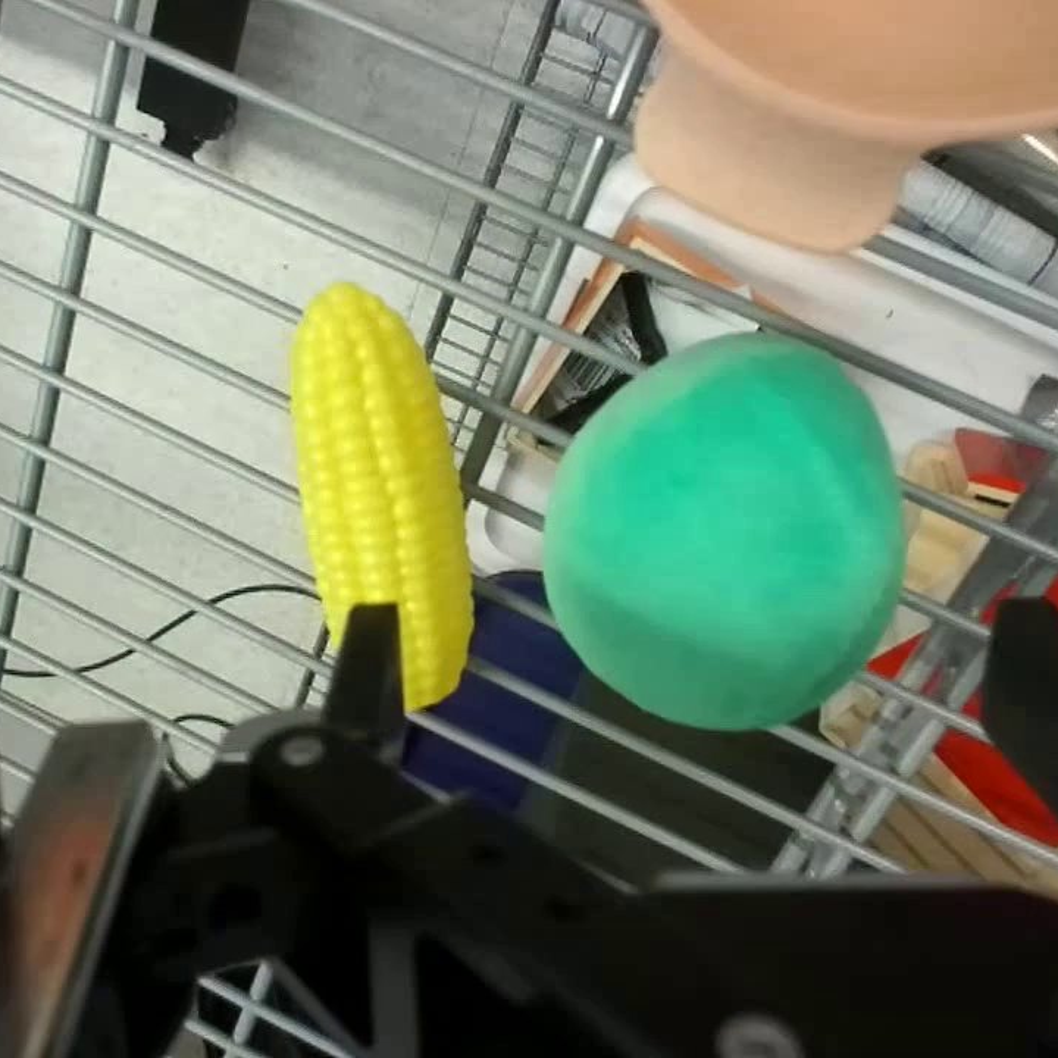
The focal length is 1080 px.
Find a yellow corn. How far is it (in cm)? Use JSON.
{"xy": [381, 487], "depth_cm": 21.0}
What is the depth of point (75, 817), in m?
0.10
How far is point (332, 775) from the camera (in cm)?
11.1
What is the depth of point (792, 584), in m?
0.19
